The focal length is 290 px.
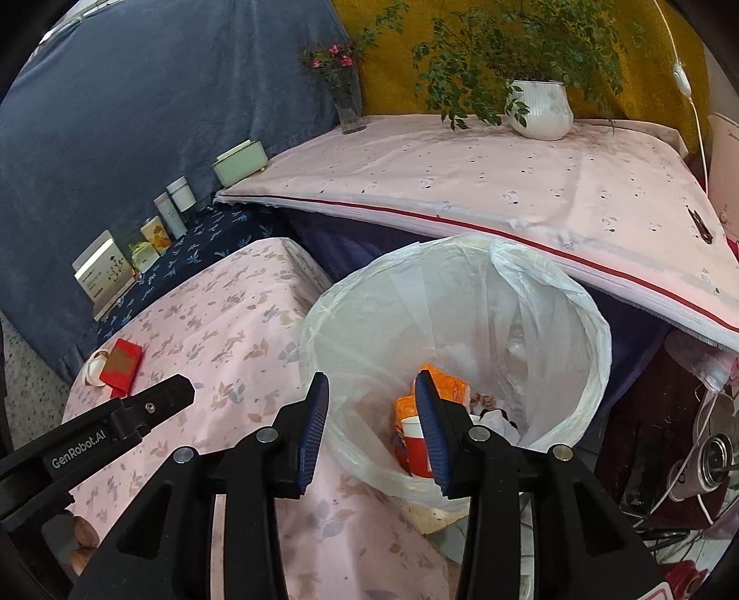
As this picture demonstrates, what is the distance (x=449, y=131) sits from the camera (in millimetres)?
606

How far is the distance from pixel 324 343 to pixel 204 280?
334 millimetres

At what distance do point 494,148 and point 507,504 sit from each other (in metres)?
0.575

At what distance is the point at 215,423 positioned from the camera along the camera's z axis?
0.231m

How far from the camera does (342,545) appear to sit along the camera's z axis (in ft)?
0.443

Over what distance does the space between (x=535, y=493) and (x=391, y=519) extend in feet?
0.512

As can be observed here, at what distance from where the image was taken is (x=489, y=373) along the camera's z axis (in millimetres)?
387

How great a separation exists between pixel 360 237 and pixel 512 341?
20.33 inches

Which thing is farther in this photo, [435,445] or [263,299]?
[263,299]

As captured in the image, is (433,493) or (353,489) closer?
(433,493)

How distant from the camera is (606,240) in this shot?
0.203 m

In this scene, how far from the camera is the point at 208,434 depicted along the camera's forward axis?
223 millimetres

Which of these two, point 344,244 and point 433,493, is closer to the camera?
point 433,493

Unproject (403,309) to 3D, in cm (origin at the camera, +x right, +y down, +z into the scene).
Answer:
(3.8, -0.1, 34.5)

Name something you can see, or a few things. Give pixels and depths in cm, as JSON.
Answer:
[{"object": "potted plant", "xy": [538, 108], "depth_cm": 39.8}, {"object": "flower vase", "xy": [349, 108], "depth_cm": 91.8}, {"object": "lined waste bin", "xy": [596, 323], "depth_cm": 16.6}]

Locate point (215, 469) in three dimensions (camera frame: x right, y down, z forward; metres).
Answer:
(-0.046, 0.047, 0.066)

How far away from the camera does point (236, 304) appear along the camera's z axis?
0.356 meters

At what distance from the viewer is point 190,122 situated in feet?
2.413
